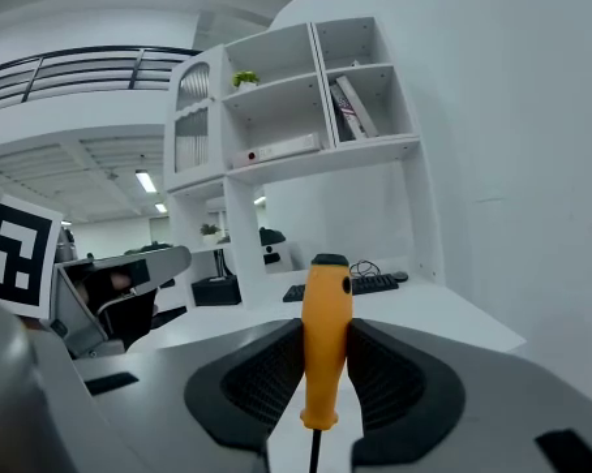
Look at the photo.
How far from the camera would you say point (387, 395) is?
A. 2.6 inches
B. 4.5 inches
A
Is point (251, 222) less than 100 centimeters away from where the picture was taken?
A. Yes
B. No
A
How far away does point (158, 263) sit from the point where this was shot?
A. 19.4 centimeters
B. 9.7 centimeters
A
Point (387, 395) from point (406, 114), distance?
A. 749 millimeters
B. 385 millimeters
A
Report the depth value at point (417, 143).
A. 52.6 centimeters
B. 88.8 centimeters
A
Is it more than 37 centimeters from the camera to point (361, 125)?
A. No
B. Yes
B
